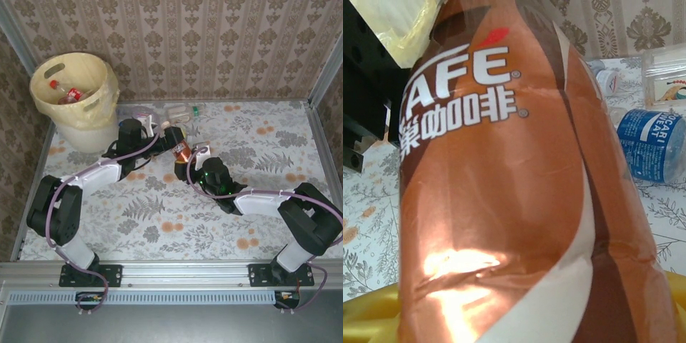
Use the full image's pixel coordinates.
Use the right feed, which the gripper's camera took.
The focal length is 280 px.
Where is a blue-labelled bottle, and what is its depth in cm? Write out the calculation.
Pixel: (654, 143)
Edges: (666, 182), (673, 113)
Apparent span = sqrt((673 - 666)**2 + (182 - 113)**2) = 69 px
Physical span ~ 5.9 cm
Distance = focal length * physical span / apparent span = 280 * 5.9 / 69 = 23.9 cm
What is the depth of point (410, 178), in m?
0.061
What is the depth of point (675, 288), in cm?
7.1
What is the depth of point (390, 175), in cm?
45.2
